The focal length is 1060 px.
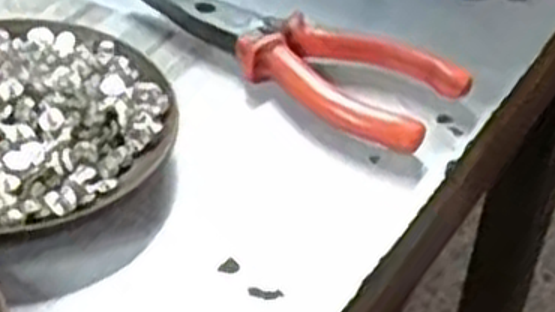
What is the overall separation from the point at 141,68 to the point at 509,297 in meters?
0.423

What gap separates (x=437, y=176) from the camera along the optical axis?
382 mm

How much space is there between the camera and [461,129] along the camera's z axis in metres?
0.405

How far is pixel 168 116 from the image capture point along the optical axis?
0.375m

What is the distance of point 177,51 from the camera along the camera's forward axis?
43.7 cm

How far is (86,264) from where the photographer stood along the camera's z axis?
340 mm

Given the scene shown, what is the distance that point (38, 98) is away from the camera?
0.365m

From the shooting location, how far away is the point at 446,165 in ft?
1.262

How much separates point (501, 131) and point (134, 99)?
146 millimetres

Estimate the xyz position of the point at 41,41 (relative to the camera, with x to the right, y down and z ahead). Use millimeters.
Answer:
(-88, -43, 403)

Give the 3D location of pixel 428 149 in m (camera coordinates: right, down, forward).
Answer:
(0.057, -0.003, 0.395)

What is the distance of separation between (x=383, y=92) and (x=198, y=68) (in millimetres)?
76

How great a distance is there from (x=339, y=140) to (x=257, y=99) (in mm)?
44

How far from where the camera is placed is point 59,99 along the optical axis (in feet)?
1.203

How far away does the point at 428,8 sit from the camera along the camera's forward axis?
18.70 inches

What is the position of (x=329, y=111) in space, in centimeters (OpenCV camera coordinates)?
(1.9, -1.7, 39.5)
